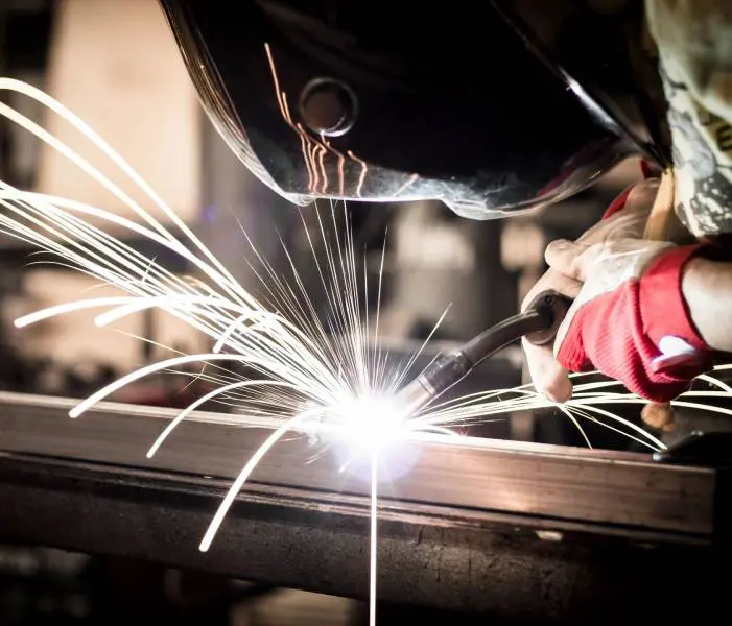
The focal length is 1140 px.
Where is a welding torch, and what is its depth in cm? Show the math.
Pixel: (538, 328)
Edges: (400, 407), (678, 223)
Size in pixels = √((678 - 400)² + (407 - 223)²) = 333 px
True size ≈ 22.0 cm
Depth = focal length · true size / size in pixels = 1140 · 22.0 / 333 = 75.3 cm
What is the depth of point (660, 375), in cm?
67.1
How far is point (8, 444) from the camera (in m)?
0.933
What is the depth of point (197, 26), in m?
0.723
